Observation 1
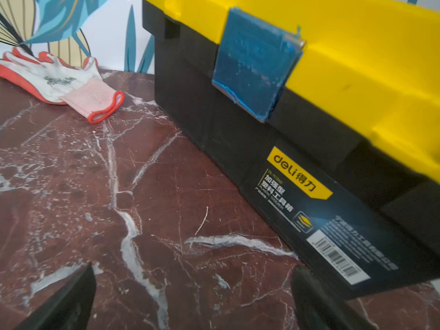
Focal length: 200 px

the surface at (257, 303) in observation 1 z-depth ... 17.4 centimeters.
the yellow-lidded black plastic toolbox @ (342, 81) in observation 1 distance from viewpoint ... 11.9 centimeters.
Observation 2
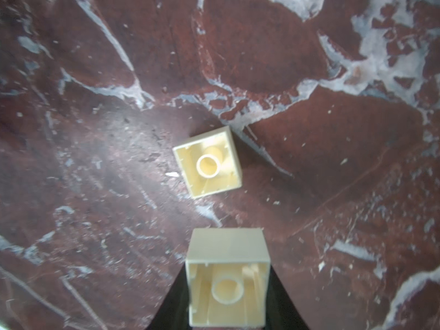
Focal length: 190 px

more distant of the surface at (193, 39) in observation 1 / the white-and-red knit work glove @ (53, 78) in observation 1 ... The white-and-red knit work glove @ (53, 78) in observation 1.
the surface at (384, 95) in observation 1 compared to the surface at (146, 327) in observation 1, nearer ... The surface at (384, 95) in observation 1.
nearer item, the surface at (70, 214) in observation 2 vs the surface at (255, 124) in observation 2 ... The surface at (255, 124) in observation 2.
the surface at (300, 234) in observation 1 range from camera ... 19.2 centimeters.
